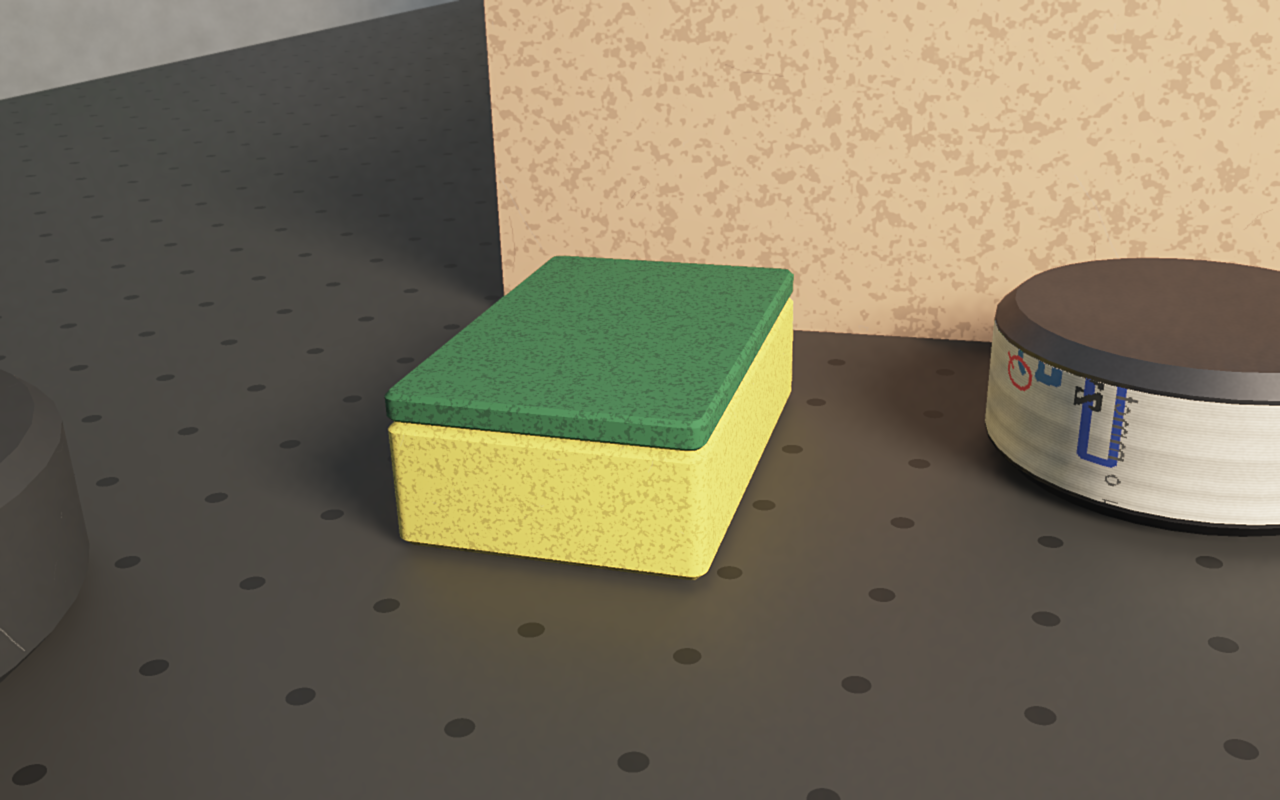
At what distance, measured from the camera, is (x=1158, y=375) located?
24.1 cm

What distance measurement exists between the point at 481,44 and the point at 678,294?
2.576 ft

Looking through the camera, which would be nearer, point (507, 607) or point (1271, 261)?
point (507, 607)

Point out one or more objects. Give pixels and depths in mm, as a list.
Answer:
- sponge (597, 415): 229 mm

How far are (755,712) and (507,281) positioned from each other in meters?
0.212

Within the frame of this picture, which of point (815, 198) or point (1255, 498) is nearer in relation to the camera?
point (1255, 498)

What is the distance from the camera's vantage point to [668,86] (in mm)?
350

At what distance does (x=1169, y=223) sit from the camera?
33.1cm

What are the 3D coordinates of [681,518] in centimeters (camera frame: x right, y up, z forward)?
(0.8, -2.2, 23.2)

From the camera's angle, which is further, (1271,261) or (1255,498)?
(1271,261)

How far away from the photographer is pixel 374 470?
0.941 feet

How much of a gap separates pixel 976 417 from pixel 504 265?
15.3 cm

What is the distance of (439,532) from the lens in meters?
0.249

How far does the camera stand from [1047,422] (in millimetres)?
259

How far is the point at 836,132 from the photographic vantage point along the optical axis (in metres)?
0.343

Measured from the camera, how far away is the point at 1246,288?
28.2 cm

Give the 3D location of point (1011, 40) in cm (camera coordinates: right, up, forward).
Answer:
(9.6, 9.3, 32.3)

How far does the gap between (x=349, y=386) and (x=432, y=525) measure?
98 millimetres
